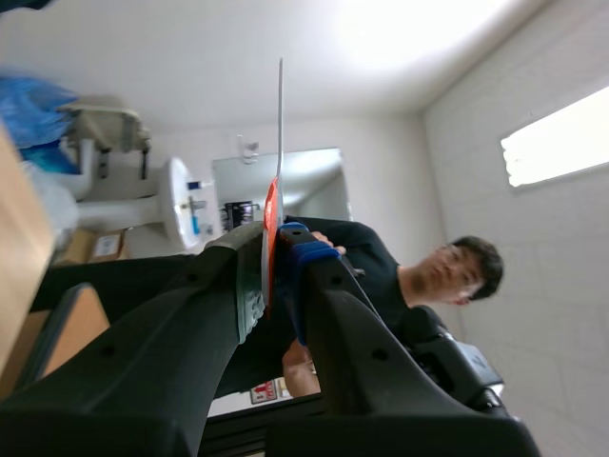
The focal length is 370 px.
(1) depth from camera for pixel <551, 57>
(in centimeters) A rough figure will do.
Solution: 161cm
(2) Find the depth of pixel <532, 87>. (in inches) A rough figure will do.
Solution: 68in
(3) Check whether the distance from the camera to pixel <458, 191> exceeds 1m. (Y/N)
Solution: Y
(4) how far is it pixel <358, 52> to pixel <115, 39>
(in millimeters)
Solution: 1076mm
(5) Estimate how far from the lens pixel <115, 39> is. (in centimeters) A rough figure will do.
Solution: 150cm
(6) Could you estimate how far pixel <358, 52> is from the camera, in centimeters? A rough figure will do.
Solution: 181cm
